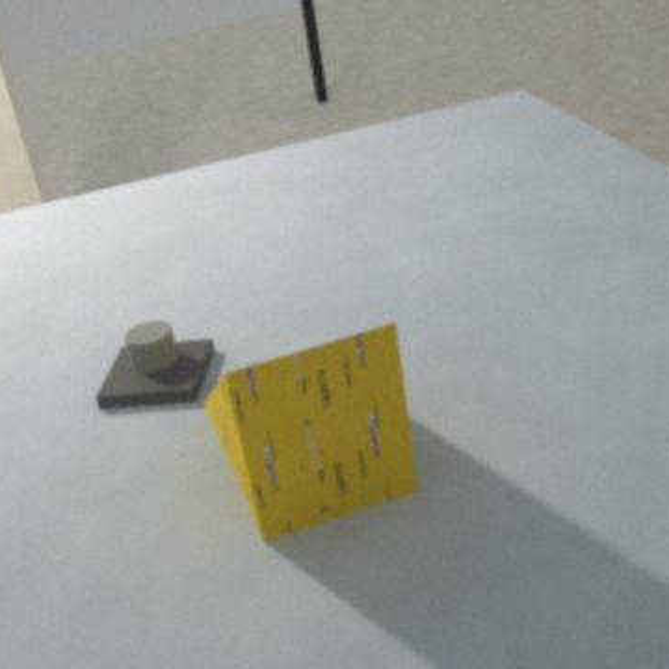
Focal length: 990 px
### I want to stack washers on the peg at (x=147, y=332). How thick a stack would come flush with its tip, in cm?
About 2.2 cm

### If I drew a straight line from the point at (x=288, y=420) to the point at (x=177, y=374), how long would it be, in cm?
About 18.7 cm

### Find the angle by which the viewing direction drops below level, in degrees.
About 29 deg

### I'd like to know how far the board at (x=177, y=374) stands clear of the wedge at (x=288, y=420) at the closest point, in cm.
About 0.6 cm

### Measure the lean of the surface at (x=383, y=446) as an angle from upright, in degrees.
About 0 deg

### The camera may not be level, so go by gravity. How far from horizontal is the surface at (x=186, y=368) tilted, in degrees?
About 1 deg

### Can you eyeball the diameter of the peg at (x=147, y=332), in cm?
About 3.2 cm

